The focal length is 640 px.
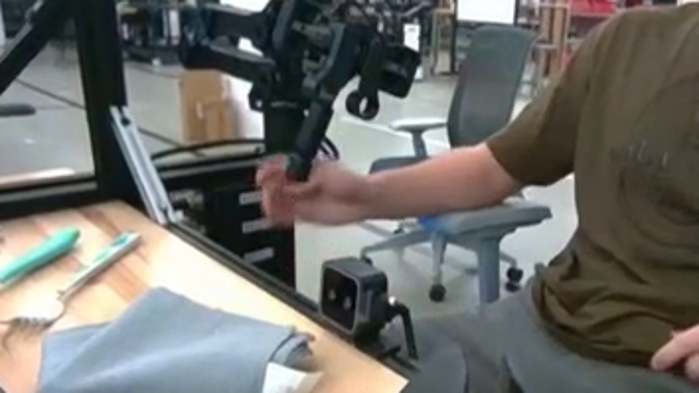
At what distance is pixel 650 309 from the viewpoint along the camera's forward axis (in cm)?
59.0

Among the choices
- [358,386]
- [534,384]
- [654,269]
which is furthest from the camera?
[654,269]

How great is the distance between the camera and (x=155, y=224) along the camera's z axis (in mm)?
716

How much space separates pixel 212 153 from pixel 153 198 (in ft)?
0.552

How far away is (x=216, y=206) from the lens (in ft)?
2.809

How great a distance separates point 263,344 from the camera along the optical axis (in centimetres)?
42.9

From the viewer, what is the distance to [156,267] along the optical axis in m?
0.609

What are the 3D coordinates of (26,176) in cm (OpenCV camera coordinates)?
(-36.2, -2.0, 77.5)

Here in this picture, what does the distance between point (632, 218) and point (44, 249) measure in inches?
22.20

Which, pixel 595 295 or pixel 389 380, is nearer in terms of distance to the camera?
pixel 389 380

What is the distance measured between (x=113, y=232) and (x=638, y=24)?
58.6 centimetres

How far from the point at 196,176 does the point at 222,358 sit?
0.454 metres

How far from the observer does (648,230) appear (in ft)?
1.963

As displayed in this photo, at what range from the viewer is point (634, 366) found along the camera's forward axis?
59.0 cm

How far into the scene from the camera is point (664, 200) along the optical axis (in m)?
0.586

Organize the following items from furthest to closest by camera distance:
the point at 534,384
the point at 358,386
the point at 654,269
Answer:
the point at 654,269 > the point at 358,386 > the point at 534,384

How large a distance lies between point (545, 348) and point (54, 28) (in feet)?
2.035

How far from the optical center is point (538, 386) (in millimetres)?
83

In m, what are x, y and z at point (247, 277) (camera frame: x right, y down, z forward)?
(-0.091, 0.075, 0.595)

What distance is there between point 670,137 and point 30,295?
0.586 m

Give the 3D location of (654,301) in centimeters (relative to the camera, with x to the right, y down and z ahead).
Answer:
(29.9, 10.1, 59.0)

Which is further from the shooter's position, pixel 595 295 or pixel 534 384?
pixel 595 295

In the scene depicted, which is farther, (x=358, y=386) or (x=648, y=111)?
(x=648, y=111)
